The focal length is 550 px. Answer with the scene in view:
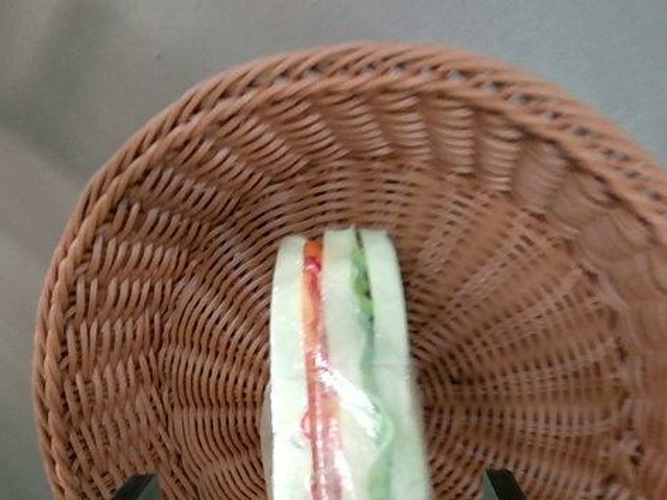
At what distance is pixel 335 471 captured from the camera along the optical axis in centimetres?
16.6

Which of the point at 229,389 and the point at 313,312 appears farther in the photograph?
the point at 229,389

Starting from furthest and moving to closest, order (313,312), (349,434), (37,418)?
1. (37,418)
2. (313,312)
3. (349,434)

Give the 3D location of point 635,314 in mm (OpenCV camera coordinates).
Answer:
(120, 26, 211)

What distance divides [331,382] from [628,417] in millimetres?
135

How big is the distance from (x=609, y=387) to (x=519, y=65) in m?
0.14

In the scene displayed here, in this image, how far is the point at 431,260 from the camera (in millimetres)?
243

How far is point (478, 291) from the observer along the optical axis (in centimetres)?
23.9

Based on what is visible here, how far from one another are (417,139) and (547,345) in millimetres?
105

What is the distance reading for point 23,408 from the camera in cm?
32.1

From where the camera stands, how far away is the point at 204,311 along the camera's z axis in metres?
0.27

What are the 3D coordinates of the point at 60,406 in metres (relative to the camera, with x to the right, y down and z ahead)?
(-0.122, 0.070, 0.247)

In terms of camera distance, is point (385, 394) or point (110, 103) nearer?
point (385, 394)

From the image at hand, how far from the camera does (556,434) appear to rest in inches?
9.28

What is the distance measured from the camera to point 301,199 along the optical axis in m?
0.26

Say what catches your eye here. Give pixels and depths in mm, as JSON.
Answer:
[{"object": "sandwich", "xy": [348, 427], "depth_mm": 174}]

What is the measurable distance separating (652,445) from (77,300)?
0.25m

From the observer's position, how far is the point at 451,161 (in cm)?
23.1
